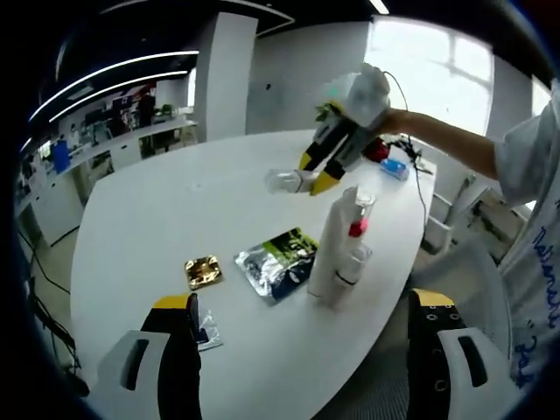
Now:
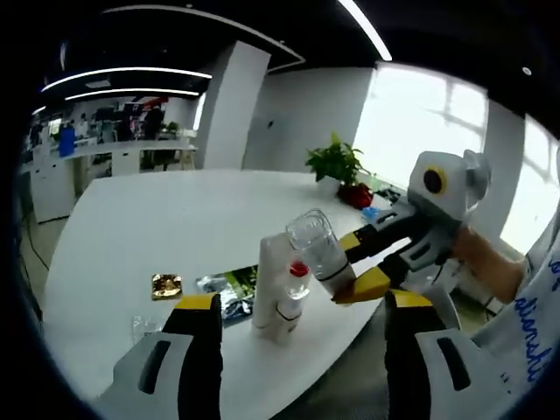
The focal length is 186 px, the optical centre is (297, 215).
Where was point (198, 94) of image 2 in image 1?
[187, 72]
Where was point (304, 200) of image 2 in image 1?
hidden
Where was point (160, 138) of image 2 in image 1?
[156, 122]
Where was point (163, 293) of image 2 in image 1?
[201, 280]
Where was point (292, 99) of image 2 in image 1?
[288, 59]
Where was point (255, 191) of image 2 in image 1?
[269, 153]
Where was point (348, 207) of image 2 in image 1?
[365, 161]
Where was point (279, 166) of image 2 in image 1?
[284, 127]
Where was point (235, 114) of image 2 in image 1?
[231, 82]
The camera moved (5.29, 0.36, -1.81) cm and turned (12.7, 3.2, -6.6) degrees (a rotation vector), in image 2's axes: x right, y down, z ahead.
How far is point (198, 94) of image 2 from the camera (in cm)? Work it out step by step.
Same point in image 1: (187, 72)
Lens distortion: too large to triangulate
Depth ~ 404.6 cm
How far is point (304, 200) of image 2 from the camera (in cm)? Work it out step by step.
Same point in image 1: hidden, so can't triangulate
Depth ~ 93.5 cm
